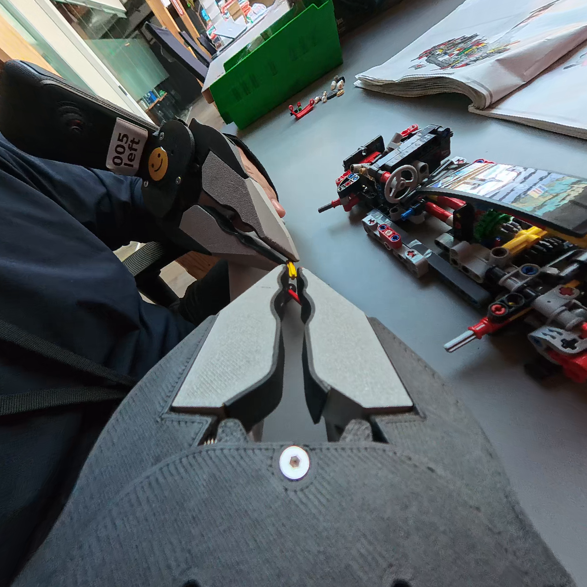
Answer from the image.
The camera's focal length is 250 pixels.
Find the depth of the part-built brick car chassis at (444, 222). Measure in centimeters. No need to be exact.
18 centimetres
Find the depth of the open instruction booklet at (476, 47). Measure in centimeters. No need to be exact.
26 centimetres
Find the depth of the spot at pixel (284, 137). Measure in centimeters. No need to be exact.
44 centimetres
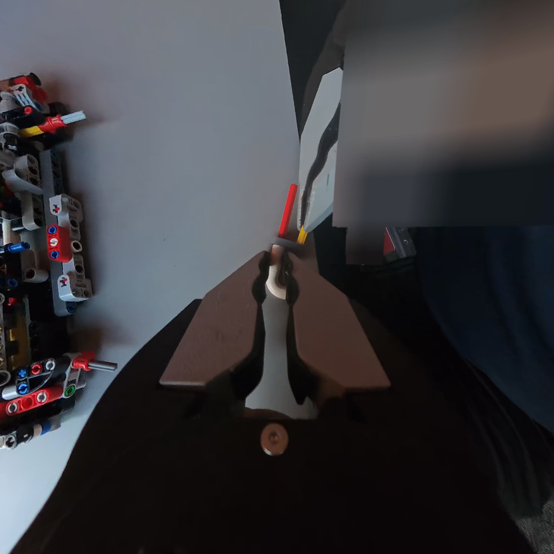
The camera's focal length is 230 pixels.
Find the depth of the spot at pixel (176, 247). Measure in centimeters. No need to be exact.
16 centimetres
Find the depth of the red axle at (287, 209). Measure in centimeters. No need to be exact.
15 centimetres
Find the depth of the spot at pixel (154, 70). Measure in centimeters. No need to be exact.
18 centimetres
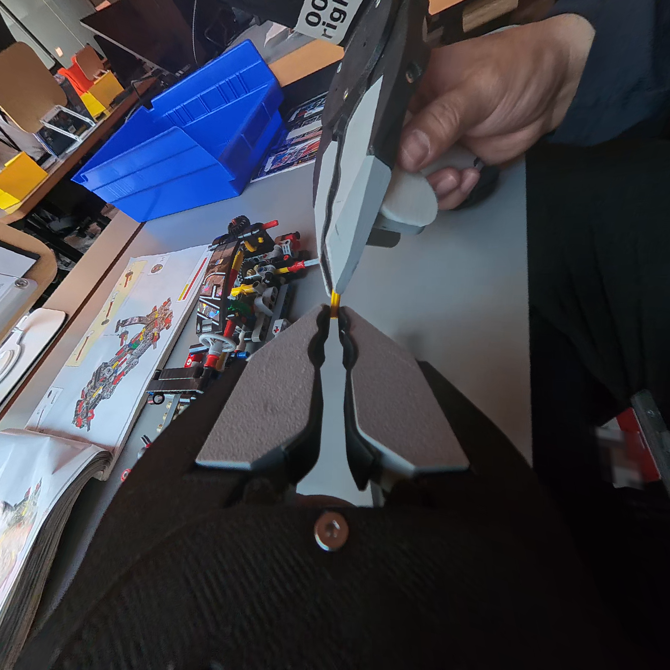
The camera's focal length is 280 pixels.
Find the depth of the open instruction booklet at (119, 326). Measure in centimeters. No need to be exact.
35 centimetres
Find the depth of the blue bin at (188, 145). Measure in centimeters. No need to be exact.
34 centimetres
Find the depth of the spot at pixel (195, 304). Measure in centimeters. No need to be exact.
31 centimetres
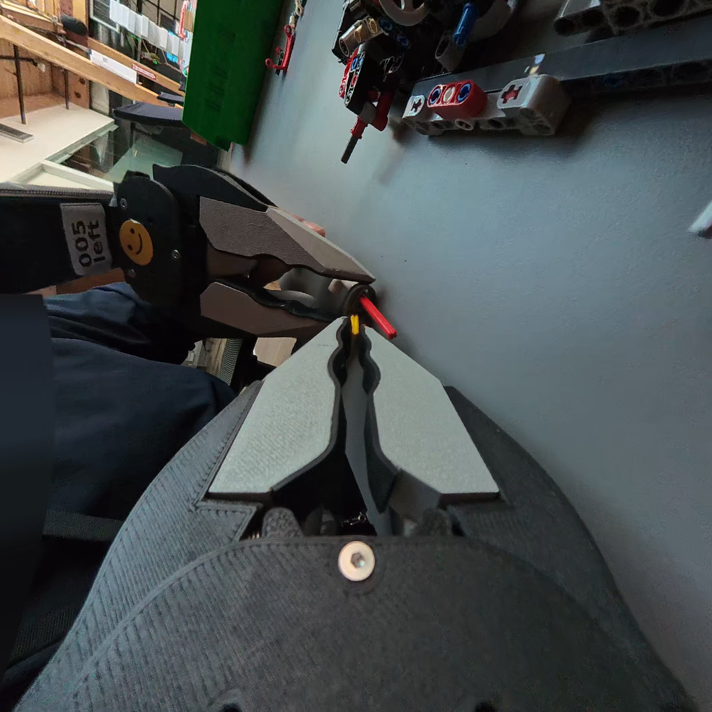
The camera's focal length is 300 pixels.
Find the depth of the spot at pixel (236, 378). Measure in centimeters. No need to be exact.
48 centimetres
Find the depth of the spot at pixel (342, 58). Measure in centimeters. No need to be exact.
16 centimetres
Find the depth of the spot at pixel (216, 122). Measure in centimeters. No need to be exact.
51 centimetres
